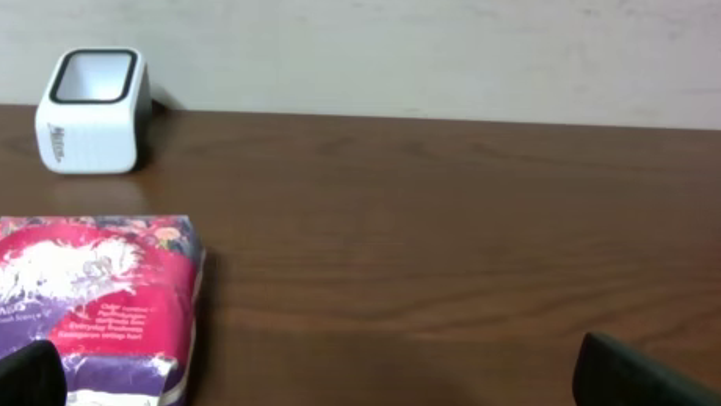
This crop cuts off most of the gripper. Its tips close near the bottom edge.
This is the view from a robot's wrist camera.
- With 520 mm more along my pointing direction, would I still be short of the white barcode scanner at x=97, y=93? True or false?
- False.
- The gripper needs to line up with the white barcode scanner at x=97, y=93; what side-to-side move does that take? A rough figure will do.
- 20 cm left.
